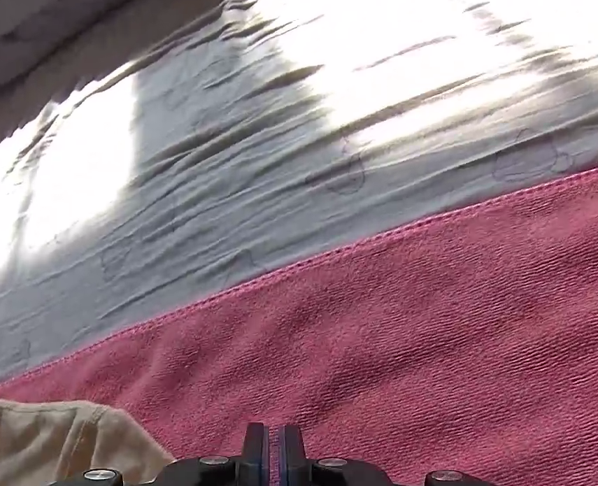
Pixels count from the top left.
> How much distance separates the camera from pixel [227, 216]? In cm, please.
25.3 cm.
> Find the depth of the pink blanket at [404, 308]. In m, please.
0.178 m.
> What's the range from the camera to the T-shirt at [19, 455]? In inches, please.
8.1 in.
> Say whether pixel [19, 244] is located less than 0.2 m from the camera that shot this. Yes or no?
No.
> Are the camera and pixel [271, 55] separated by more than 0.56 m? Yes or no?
No.
